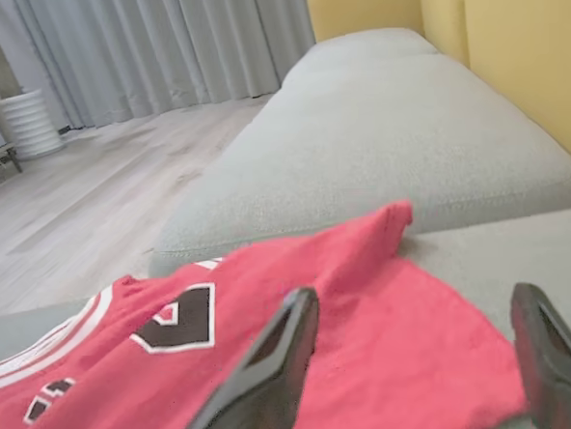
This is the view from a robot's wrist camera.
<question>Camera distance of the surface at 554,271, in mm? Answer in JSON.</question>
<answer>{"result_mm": 273}</answer>
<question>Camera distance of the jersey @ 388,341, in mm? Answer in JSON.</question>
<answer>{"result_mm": 249}</answer>
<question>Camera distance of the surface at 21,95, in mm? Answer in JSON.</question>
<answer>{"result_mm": 3286}</answer>
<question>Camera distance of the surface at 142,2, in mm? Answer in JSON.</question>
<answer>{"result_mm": 3600}</answer>
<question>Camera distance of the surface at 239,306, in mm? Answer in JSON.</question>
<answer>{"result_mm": 281}</answer>
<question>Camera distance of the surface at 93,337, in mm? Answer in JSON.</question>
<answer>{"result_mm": 339}</answer>
